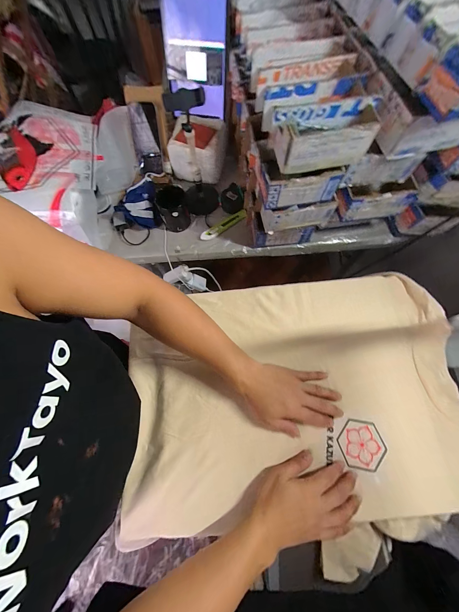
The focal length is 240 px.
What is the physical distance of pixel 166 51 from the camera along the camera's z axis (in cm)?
64.1

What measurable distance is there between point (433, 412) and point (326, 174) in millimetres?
468

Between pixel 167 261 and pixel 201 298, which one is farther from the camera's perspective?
pixel 167 261

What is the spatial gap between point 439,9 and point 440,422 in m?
0.622

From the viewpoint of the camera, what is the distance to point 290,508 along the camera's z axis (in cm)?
32.8

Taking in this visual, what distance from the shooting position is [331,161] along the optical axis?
0.445 m

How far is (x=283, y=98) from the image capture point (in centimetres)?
42.9

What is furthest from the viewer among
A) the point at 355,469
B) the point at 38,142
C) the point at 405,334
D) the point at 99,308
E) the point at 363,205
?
the point at 38,142

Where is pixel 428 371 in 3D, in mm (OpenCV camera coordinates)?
(362, 120, 437)

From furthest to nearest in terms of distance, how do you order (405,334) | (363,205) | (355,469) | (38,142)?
(38,142) > (363,205) > (405,334) > (355,469)

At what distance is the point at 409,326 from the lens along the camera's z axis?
465 millimetres

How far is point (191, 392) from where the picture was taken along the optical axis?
42.8 centimetres

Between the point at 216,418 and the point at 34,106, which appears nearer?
the point at 216,418

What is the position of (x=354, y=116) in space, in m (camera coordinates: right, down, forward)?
(0.224, -0.338, 0.428)

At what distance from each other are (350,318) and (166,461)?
42.2cm

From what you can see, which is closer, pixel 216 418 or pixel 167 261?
pixel 216 418

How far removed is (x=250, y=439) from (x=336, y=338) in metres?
0.241

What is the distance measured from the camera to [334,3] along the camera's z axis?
0.523 meters

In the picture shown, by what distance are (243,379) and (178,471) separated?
187 millimetres

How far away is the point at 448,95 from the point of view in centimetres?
35.8

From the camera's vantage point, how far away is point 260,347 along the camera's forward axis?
457 millimetres

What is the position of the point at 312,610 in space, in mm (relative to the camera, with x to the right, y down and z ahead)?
(131, 483, 380)

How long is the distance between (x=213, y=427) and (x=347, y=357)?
27.6cm
